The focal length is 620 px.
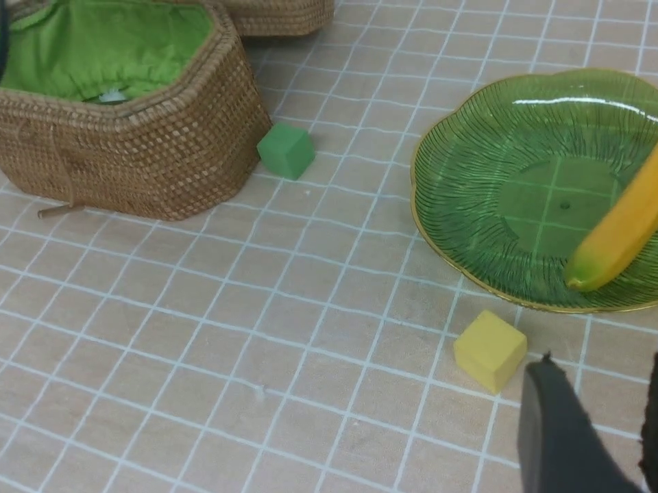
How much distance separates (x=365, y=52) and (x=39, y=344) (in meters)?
0.44

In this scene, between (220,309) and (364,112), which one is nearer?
(220,309)

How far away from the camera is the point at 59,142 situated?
0.55m

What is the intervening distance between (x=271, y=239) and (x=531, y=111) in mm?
257

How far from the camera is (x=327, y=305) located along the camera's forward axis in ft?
1.64

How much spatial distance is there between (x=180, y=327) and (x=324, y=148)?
22.1 cm

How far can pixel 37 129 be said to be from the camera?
0.55 meters

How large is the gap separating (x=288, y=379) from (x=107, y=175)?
9.95 inches

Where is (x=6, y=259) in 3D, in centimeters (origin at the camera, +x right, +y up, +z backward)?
(-31.3, -1.3, -62.5)

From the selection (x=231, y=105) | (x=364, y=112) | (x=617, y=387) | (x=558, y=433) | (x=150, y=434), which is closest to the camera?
(x=558, y=433)

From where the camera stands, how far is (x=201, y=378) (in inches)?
19.14

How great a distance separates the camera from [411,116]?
60.9 cm

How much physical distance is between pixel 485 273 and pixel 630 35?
1.042ft

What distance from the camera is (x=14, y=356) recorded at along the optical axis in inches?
21.52

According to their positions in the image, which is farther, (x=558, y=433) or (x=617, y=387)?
(x=617, y=387)

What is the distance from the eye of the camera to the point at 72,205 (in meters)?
0.65

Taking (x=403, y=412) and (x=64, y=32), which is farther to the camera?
(x=64, y=32)

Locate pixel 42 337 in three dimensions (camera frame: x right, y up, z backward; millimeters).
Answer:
(-247, -79, -552)

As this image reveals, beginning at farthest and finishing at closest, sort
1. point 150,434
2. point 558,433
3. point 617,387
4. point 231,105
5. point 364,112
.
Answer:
1. point 364,112
2. point 231,105
3. point 150,434
4. point 617,387
5. point 558,433

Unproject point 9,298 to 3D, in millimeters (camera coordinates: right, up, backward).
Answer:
(-294, -49, -592)

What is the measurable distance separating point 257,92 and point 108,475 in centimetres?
35.2

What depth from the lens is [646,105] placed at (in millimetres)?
505

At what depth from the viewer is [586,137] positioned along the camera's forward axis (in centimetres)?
53.1
